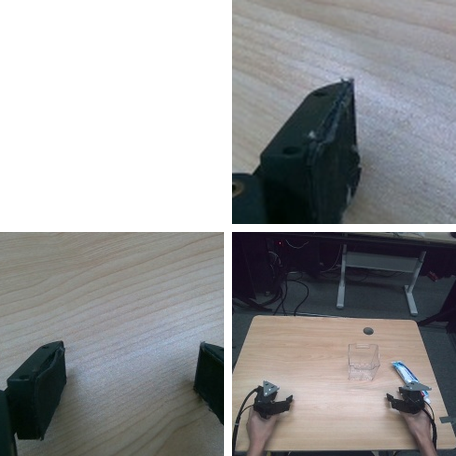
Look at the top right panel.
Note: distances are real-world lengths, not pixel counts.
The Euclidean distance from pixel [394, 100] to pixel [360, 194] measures 2.8 centimeters.
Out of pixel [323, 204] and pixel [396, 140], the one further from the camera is pixel [396, 140].
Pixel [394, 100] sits 11.6 centimeters from the camera.
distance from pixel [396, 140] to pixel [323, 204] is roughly 4.3 centimeters
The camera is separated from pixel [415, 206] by 10.1 centimeters.
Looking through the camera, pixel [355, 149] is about 10.1 centimeters away.
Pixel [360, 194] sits 10.6 centimeters from the camera.
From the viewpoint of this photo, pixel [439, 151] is 10.7 centimeters away.
